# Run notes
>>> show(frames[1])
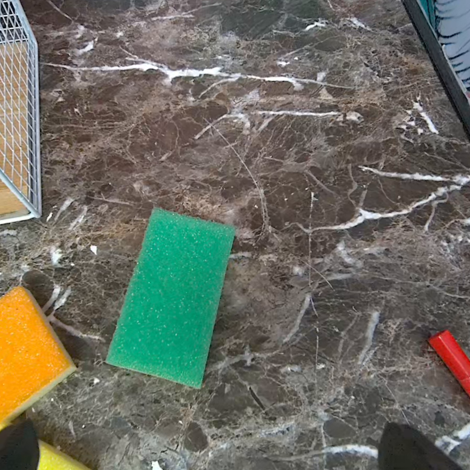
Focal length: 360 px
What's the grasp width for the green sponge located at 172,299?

6.7 cm.

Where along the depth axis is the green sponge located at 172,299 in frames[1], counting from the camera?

26.1 cm.

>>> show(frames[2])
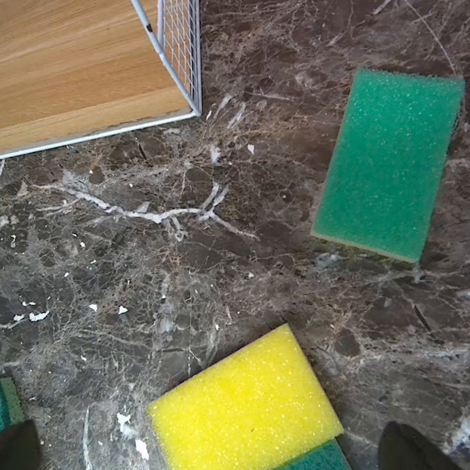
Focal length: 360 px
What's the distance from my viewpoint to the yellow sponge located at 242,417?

23.2 cm.

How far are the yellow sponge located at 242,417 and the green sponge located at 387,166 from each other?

18.2 cm.

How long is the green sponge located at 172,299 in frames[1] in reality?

11.4 cm.

